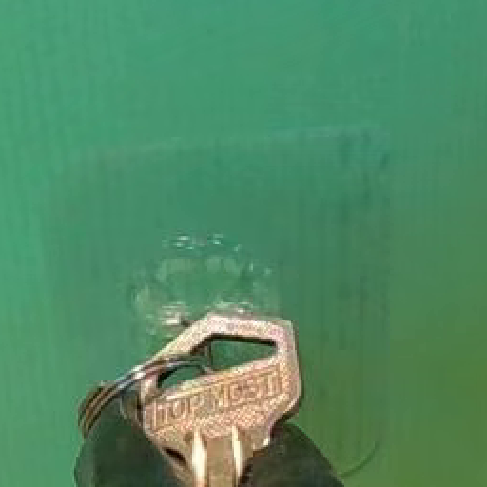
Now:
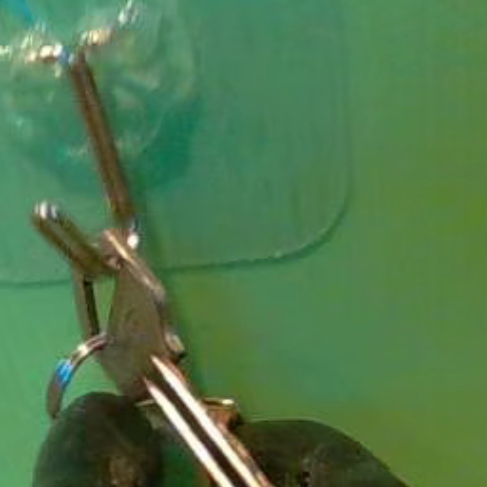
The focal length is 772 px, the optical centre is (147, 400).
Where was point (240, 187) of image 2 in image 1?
[302, 428]
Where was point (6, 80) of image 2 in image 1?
[146, 332]
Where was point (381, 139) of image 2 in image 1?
[404, 413]
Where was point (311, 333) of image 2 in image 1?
out of view
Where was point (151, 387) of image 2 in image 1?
moved
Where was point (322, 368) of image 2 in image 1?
out of view
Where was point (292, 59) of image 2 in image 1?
[350, 354]
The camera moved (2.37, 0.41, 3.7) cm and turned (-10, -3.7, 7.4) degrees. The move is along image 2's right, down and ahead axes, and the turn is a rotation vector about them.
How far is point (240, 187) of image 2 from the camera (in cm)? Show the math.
Same point in image 1: (302, 428)
Lens distortion: small
With the camera's turn undone = (302, 428) rotated by (10, 3.7, -7.4) degrees = (350, 268)
Shift in x = 350 - 240 = 110 px
Pixels from centre = 350 - 147 = 203 px
Depth = (focal length · move right - pixels from centre · move ahead) / shift = (772 · 2.37 - 203 · 3.7) / 110 = (1829.64 - 751.1) / 110 = 1078.54 / 110 = 9.8 cm
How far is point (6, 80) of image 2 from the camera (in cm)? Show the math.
Same point in image 1: (146, 332)
Lens distortion: small
With the camera's turn undone = (146, 332) rotated by (10, 3.7, -7.4) degrees = (179, 190)
Shift in x = 179 - 6 = 173 px
Pixels from centre = 179 - 147 = 32 px
Depth = (focal length · move right - pixels from centre · move ahead) / shift = (772 · 2.37 - 32 · 3.7) / 173 = (1829.64 - 118.4) / 173 = 1711.24 / 173 = 9.9 cm
